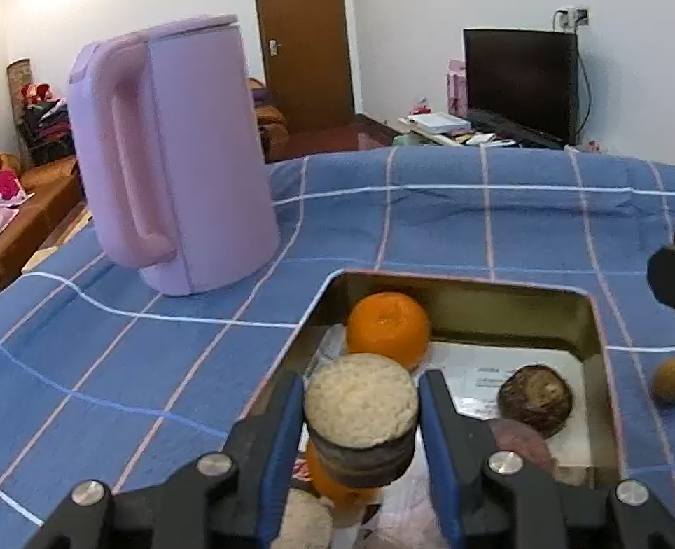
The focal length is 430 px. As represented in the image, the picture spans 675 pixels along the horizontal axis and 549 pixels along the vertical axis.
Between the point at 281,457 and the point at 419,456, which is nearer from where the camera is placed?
the point at 281,457

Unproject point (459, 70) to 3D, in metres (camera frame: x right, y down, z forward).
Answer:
(0.657, -1.120, 2.085)

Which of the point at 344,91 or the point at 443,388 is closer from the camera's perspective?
the point at 443,388

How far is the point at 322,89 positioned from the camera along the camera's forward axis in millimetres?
4077

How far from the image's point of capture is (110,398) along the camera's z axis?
235 mm

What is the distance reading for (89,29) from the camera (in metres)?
3.094

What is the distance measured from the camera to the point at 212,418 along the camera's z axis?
21.5 centimetres

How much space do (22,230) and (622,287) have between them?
247.9cm

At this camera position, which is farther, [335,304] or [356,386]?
[335,304]

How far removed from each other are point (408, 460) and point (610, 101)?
65.93 inches

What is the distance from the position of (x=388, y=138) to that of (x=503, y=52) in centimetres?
202.9

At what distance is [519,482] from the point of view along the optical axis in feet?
0.225

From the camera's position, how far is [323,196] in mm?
413

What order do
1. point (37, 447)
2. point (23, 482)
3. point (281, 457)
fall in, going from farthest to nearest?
point (37, 447), point (23, 482), point (281, 457)

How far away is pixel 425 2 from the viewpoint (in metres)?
2.383

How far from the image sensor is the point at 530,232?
0.336m

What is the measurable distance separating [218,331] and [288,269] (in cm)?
9.0

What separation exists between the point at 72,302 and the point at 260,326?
0.583 feet

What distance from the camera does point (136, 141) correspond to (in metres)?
0.270

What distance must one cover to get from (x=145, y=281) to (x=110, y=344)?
85 millimetres

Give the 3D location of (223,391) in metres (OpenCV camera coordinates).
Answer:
(-0.065, 0.067, 0.233)

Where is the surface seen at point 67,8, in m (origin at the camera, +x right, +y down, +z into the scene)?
(-2.645, -2.539, 2.918)

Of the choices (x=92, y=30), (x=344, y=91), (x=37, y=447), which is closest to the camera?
(x=37, y=447)
